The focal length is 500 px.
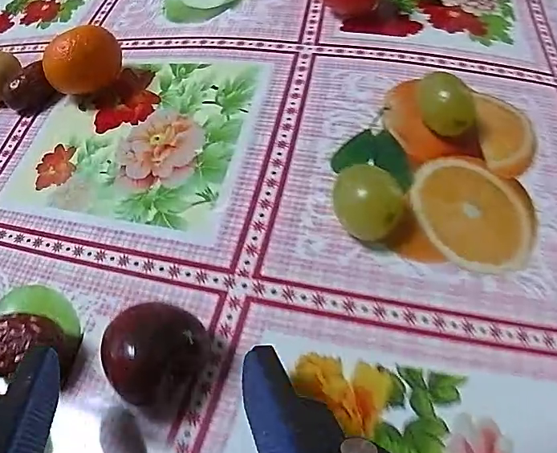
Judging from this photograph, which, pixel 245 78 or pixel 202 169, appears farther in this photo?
pixel 245 78

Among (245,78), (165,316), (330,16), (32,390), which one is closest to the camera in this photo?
(32,390)

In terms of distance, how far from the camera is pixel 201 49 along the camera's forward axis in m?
0.223

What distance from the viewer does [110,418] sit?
12.9 cm

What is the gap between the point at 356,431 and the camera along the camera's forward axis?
12.4cm

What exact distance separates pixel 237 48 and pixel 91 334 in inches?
5.74

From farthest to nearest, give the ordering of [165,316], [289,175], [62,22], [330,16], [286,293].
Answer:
1. [62,22]
2. [330,16]
3. [289,175]
4. [286,293]
5. [165,316]

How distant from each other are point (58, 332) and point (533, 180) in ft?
0.560

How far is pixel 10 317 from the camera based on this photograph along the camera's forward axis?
13.0 centimetres

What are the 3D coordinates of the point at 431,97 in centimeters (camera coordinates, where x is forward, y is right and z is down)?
(17.3, 5.8, -4.6)

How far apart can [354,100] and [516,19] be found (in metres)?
0.115

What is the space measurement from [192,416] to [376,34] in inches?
7.20

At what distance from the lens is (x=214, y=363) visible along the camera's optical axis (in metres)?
0.138

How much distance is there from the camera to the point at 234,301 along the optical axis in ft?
0.490

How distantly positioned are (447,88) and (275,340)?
0.107 meters

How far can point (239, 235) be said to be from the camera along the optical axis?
0.163 metres

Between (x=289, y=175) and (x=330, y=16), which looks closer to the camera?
(x=289, y=175)

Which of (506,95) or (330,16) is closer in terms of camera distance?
(506,95)

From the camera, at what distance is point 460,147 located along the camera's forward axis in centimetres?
17.8

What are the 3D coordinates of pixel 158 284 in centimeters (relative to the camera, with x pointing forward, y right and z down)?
(15.4, -3.8, 1.9)

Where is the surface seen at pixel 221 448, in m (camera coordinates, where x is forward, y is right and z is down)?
(0.123, -0.013, 0.059)

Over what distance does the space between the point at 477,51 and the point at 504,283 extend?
0.386 feet

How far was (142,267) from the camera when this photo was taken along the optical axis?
0.158 meters
